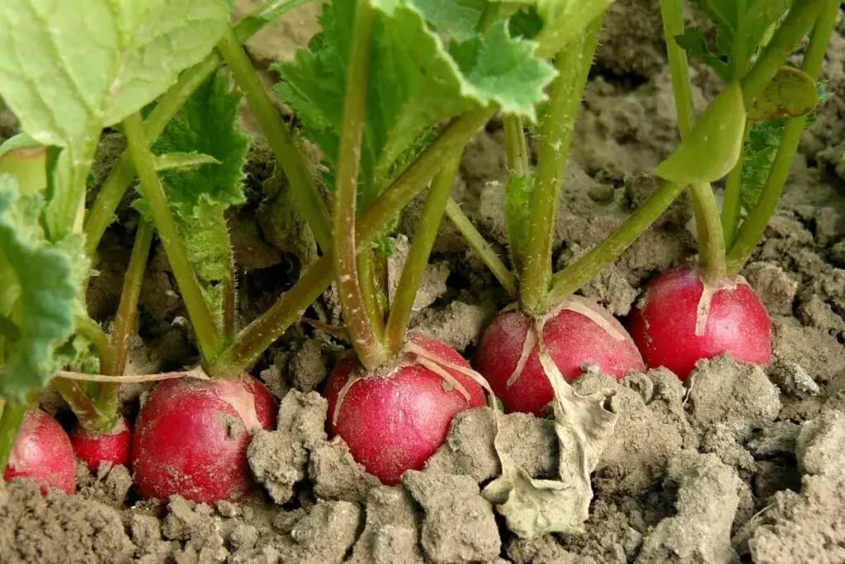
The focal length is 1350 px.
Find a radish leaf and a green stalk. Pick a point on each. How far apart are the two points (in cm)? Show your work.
Radish leaf: at (710, 142), depth: about 23.4 cm
Green stalk: at (555, 165), depth: about 25.4 cm
Gap across the image: about 2.5 cm
Depth gap = 25.4 - 23.4 = 2.0 cm
Distance = sqrt(gap across the image^2 + depth gap^2) = sqrt(2.5^2 + 2.0^2) = 3.2 cm
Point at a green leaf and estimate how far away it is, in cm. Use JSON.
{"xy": [210, 142], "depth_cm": 25.8}
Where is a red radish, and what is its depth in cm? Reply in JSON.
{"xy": [562, 343], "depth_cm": 26.7}
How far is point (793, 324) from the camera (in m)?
0.29
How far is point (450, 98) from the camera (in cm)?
20.5
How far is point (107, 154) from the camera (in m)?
0.28
